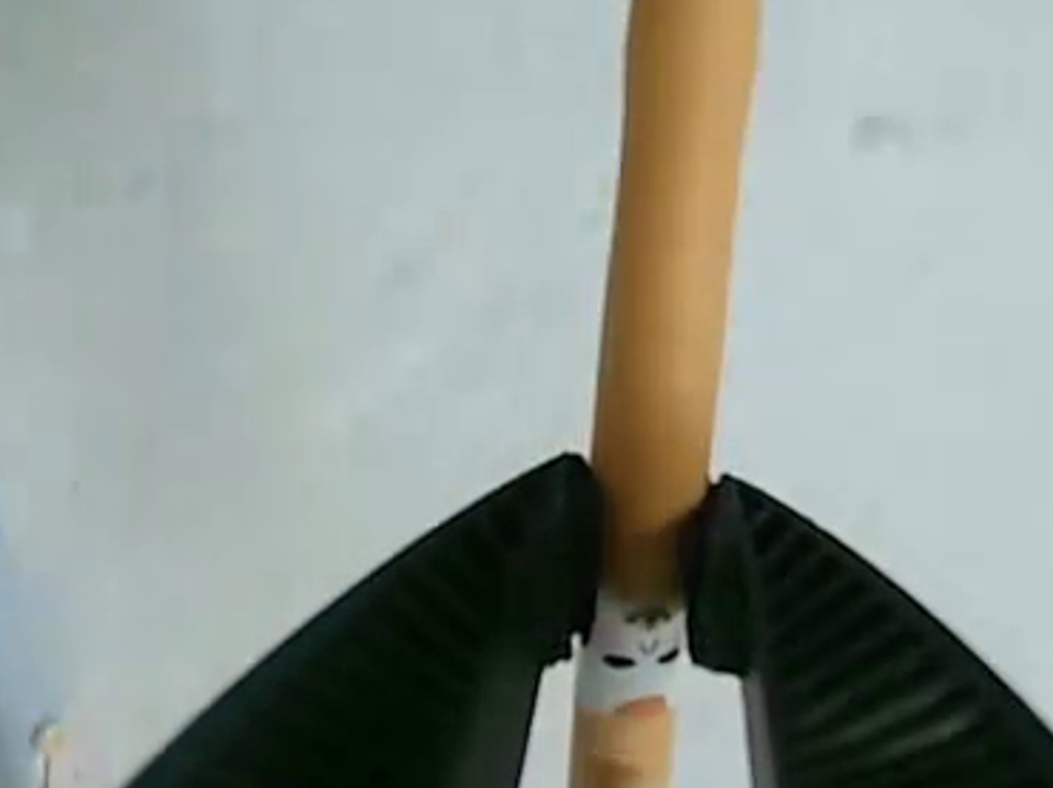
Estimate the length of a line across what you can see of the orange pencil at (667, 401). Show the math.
Real size ≈ 1.3 cm
Edge pixels: (597, 394), (716, 406)
Size in the image = √((716 - 597)² + (406 - 394)²) = 120 px
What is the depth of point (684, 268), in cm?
13.1
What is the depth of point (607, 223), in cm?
26.8
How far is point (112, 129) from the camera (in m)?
0.222
